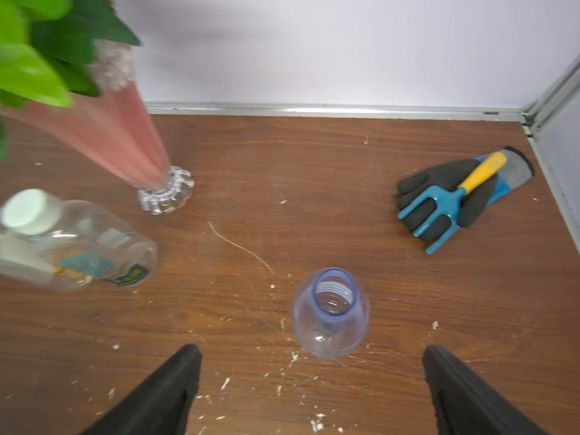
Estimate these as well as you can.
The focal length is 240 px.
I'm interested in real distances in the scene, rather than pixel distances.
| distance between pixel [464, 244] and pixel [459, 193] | 77mm |
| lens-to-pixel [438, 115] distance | 490mm |
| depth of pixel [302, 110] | 522mm |
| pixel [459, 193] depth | 378mm |
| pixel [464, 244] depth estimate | 374mm |
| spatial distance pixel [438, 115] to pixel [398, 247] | 296mm |
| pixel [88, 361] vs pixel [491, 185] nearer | pixel [88, 361] |
